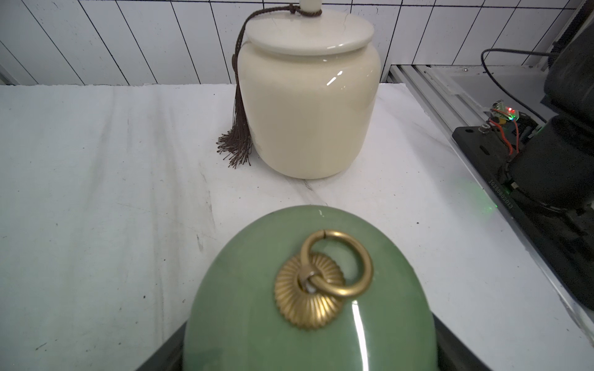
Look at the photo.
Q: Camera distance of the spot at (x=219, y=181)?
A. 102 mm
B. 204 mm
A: B
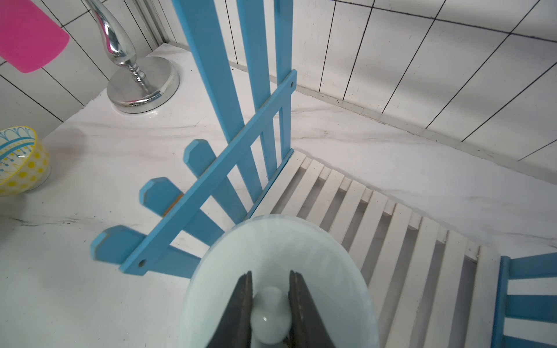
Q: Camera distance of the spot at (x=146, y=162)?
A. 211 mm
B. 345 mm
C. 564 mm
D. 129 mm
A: B
